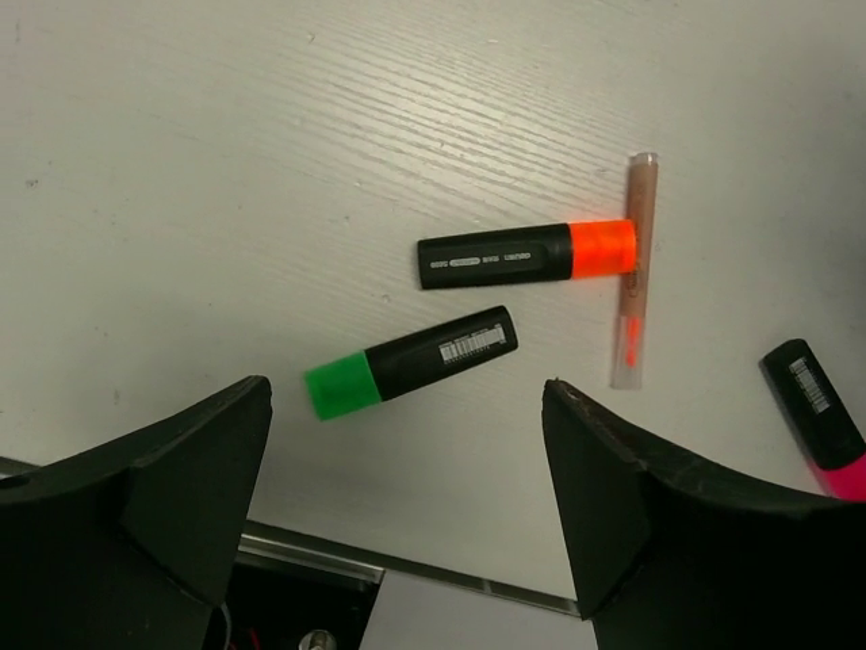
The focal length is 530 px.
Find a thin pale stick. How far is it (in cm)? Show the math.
Position in the image: (632, 289)
Edge pixels: (625, 389), (644, 153)
Size in pixels = sqrt((644 - 625)**2 + (389 - 153)**2) = 237 px
Real size ~ 11.9 cm
Distance = focal length * real size / size in pixels = 530 * 11.9 / 237 = 26.6 cm
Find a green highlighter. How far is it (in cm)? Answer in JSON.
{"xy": [406, 364], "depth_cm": 25.4}
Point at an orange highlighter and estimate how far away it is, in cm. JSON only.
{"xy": [528, 253], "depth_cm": 25.1}
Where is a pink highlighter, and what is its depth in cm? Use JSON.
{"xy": [819, 413], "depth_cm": 28.2}
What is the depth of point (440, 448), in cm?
27.9
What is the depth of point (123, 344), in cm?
25.5
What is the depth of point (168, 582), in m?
0.09
